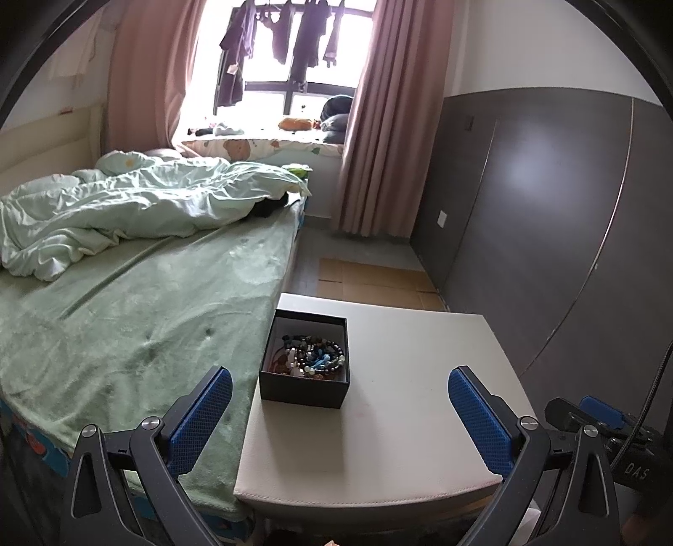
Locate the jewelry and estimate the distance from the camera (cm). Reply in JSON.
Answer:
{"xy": [313, 357], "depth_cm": 32.1}

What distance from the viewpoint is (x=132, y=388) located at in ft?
0.80

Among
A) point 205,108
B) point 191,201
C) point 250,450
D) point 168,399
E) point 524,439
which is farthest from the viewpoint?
point 205,108

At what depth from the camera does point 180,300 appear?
0.40 m

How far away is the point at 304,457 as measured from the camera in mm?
235

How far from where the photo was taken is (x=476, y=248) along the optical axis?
102.7cm

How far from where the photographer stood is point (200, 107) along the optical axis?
1726 millimetres

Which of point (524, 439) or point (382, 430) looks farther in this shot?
point (382, 430)

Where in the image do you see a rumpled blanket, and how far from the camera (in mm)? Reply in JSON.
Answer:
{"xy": [125, 209], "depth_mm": 520}

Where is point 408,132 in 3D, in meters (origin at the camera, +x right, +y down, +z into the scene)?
(0.438, -1.002, 1.361)

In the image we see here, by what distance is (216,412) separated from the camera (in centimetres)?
8.8

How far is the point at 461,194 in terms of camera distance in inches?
45.83

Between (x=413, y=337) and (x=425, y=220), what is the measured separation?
4.511ft

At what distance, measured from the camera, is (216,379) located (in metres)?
0.09

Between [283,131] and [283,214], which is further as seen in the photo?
[283,131]

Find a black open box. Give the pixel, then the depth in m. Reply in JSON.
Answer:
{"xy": [303, 388], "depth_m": 0.270}

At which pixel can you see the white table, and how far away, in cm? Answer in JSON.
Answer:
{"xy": [420, 398], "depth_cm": 32.3}

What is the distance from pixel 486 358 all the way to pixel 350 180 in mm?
1417

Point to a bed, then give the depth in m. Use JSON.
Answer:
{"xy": [139, 318], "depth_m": 0.339}

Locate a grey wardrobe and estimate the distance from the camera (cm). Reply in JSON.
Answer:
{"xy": [547, 219], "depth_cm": 61.1}

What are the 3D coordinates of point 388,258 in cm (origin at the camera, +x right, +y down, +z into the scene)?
(31.9, -21.8, 163.6)

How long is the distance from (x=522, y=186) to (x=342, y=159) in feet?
3.68

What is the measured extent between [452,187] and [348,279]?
2.589 feet
